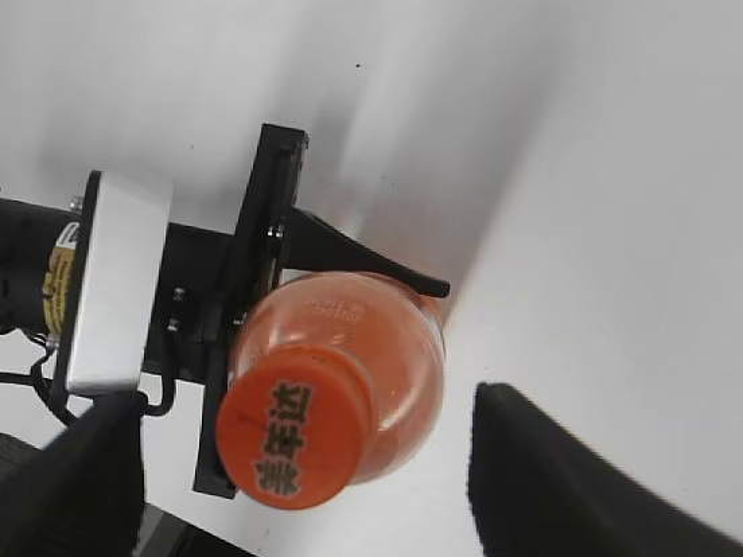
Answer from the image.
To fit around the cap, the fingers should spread 1 inch.
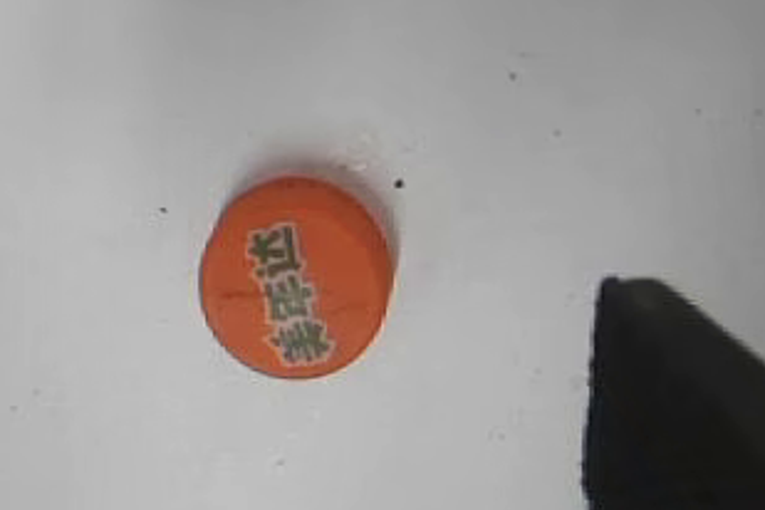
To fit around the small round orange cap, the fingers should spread 1 inch.
